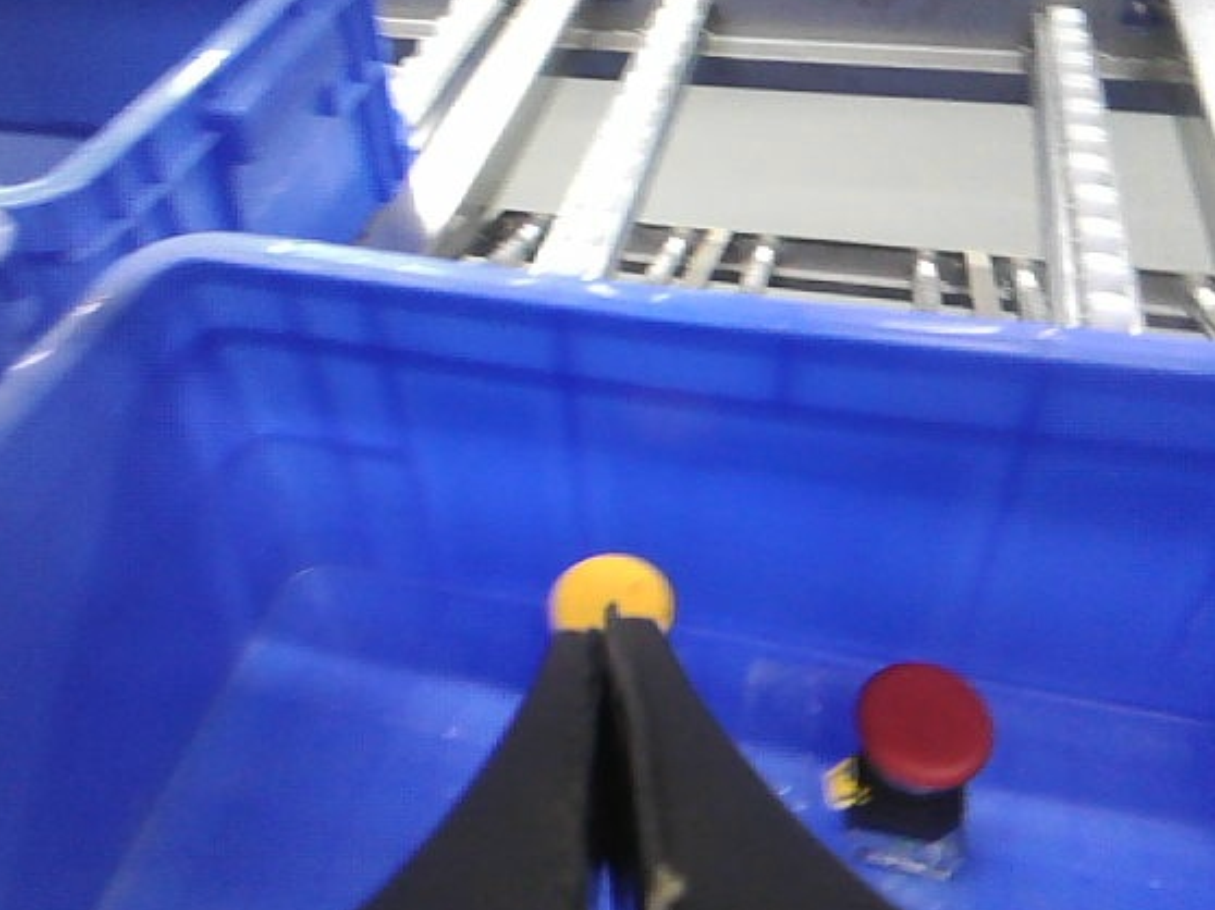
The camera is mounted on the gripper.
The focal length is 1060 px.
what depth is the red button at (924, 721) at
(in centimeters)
It's about 29.5 cm away.
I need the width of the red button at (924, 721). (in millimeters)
Close to 35 mm.
